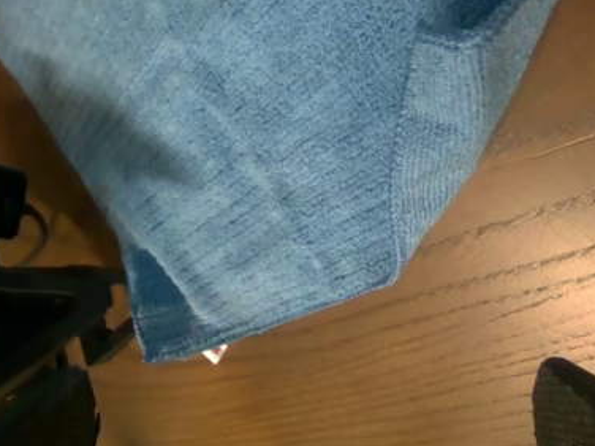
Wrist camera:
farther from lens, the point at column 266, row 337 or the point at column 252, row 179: the point at column 266, row 337
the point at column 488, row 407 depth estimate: 21.6 cm
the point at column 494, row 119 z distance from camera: 15.8 cm
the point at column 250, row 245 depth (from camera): 25.6 cm
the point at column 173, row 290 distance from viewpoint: 31.7 cm
